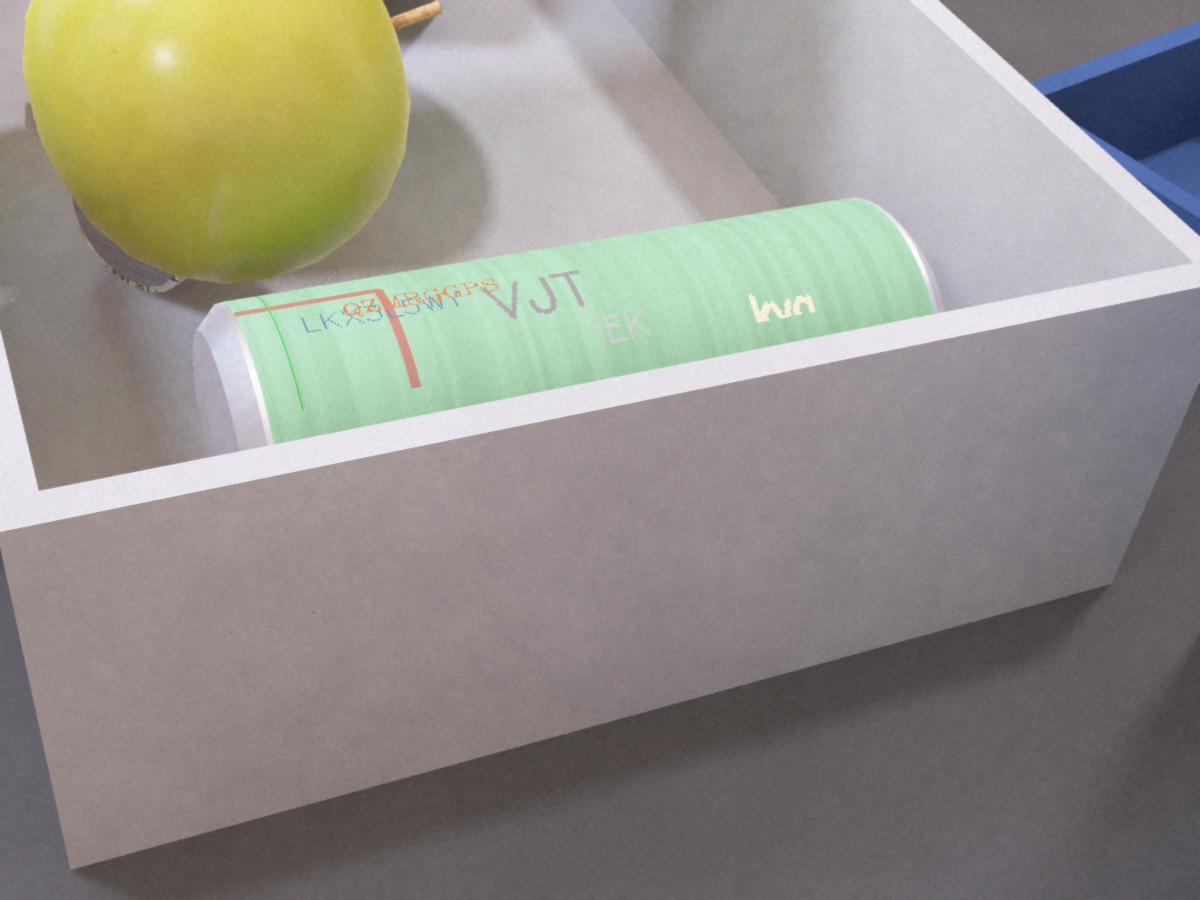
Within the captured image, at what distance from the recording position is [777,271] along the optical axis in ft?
0.98

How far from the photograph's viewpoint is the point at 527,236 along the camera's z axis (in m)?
0.39

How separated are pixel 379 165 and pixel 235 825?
0.12 m

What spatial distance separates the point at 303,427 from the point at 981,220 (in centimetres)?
14.8

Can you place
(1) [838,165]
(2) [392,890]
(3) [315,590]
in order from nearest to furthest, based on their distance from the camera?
(3) [315,590], (2) [392,890], (1) [838,165]

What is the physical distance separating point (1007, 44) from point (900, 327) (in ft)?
0.87

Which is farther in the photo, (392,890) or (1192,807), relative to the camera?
(1192,807)

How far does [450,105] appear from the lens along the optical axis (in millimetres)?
431

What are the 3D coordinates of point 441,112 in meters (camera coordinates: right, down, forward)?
(-0.041, -0.087, 0.428)

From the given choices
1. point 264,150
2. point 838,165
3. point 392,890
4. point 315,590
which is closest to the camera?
point 315,590

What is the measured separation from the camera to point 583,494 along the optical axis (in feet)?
0.81

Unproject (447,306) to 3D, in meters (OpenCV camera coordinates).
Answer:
(-0.026, -0.024, 0.281)

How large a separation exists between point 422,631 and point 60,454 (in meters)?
0.11

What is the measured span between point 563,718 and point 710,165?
185mm

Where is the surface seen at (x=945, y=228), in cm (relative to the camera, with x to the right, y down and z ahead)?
(7.2, -4.6, 34.5)

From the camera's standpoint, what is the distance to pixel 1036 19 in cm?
50.5

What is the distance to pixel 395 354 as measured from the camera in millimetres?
274

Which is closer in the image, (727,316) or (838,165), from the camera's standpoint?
(727,316)

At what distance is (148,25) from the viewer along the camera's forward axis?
0.28 metres

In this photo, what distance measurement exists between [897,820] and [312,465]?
0.12 metres

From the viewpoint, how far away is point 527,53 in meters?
0.46

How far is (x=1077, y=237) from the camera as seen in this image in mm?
305
